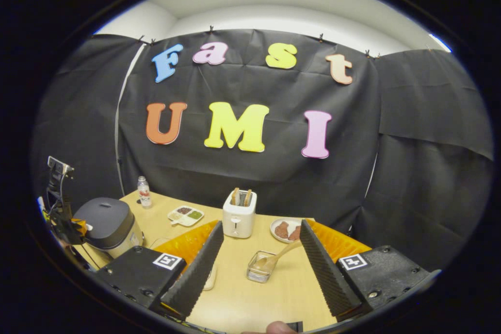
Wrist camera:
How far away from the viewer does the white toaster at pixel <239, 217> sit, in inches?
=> 22.2 in
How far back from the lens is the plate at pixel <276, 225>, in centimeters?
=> 70.9 cm
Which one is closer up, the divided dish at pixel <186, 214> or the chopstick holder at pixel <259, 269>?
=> the chopstick holder
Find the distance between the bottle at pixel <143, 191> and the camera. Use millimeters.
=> 621 mm
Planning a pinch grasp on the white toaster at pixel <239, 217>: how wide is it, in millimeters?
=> 120 mm
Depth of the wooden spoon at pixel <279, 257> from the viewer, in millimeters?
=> 368 mm
